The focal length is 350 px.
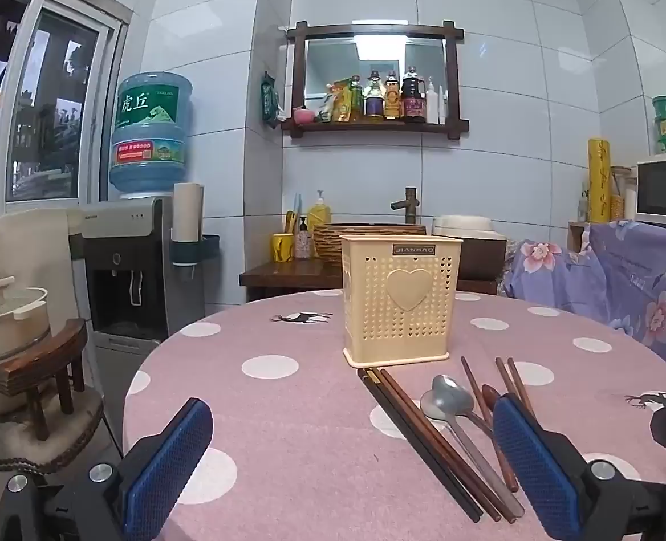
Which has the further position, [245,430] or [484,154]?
[484,154]

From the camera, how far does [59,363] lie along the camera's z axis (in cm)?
39.2

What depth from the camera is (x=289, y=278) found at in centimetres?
107.5

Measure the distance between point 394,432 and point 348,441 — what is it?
0.141 ft

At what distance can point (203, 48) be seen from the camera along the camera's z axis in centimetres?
105.4

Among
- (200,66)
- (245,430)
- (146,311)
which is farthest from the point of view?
(200,66)

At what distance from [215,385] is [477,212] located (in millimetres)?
1331

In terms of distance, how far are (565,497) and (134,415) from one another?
14.02 inches

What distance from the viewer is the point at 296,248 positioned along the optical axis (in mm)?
1386

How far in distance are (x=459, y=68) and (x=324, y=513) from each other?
164.1 cm

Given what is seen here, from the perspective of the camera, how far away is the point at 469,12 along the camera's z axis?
4.045 feet

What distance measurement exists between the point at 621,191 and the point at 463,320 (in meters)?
1.11

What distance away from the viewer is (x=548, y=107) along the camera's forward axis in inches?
49.50

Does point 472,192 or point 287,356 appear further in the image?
point 472,192

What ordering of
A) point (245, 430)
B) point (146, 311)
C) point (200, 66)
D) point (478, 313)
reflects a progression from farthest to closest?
point (200, 66), point (146, 311), point (478, 313), point (245, 430)

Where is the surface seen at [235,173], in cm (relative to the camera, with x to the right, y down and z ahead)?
(-32.8, -32.7, 111.3)

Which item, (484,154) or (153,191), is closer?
(153,191)

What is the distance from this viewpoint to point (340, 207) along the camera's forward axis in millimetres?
1481

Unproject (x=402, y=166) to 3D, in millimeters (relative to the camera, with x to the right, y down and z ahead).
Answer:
(287, -442, 1417)

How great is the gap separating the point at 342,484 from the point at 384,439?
6.8cm

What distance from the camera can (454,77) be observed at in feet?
4.21

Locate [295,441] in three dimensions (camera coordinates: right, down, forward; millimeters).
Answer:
(-33, 143, 269)

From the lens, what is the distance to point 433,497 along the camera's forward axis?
196mm
